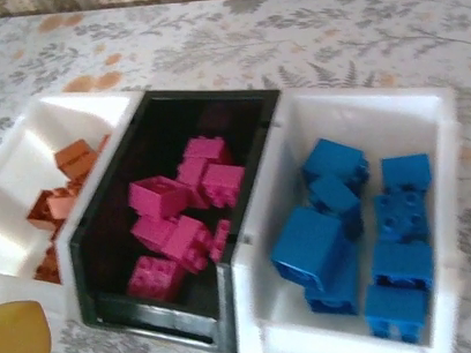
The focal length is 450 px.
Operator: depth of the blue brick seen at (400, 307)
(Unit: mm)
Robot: around 250 mm
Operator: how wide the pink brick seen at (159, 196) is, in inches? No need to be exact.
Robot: around 2 in
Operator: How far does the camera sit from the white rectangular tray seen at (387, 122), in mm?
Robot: around 324 mm
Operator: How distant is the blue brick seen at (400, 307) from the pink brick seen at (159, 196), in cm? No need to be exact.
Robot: around 18 cm
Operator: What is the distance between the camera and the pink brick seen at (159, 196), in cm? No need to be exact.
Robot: around 33 cm
